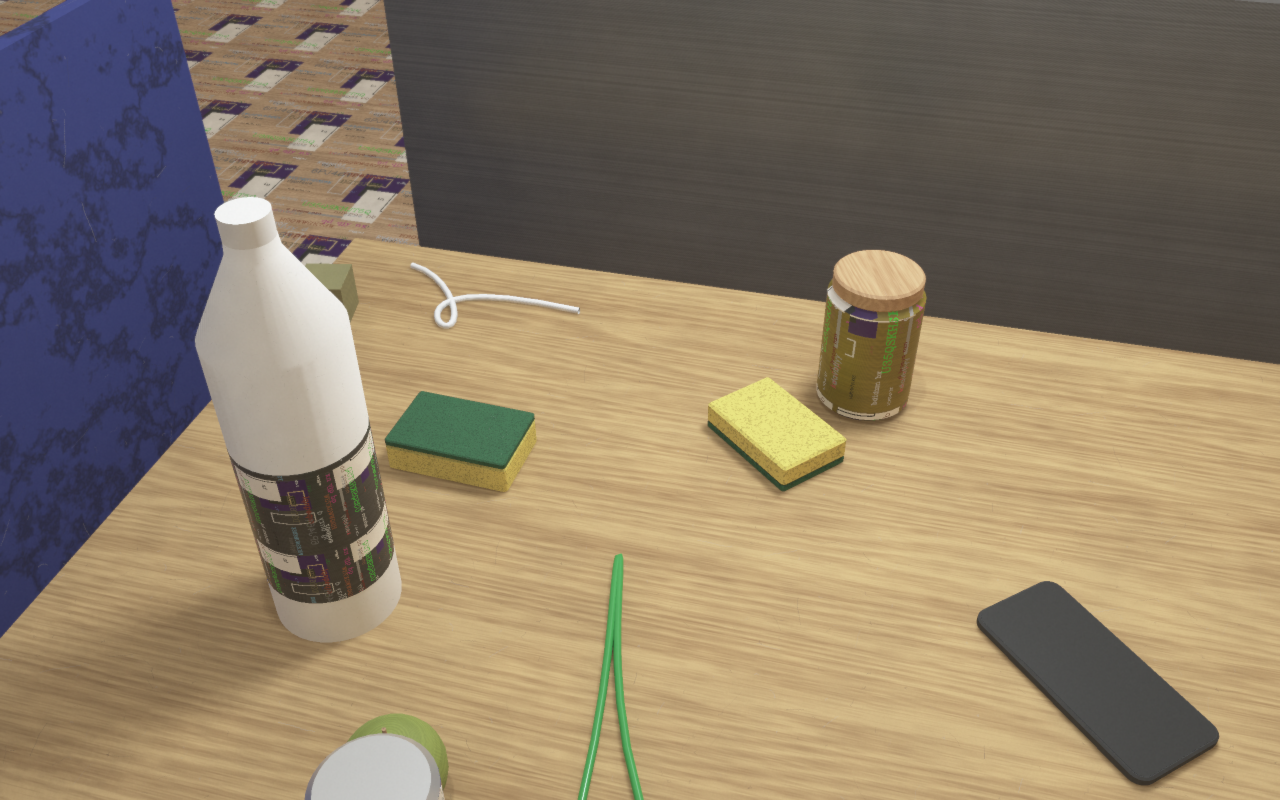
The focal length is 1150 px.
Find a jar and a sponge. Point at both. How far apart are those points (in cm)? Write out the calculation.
Jar: pixel (871, 334), depth ≈ 90.7 cm
Sponge: pixel (462, 440), depth ≈ 90.5 cm
Difference in the image plane ≈ 33.4 cm
Depth difference = 90.7 − 90.5 = 0.2 cm
Straight-line distance = √(difference in the image plane² + depth difference²) = √(33.4² + 0.2²) = 33.4 cm
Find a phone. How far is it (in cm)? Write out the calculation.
Location: (1098, 682)
Opposite edges: (1013, 595), (1183, 764)
Apparent size = √((1183 − 1013)² + (764 − 595)²) = 240 px
Physical size ≈ 15.1 cm
Distance = focal length × physical size ÷ apparent size = 1150 × 15.1 ÷ 240 = 72.4 cm
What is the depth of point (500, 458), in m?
0.888
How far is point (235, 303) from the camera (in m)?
0.635
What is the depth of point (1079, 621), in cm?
78.7
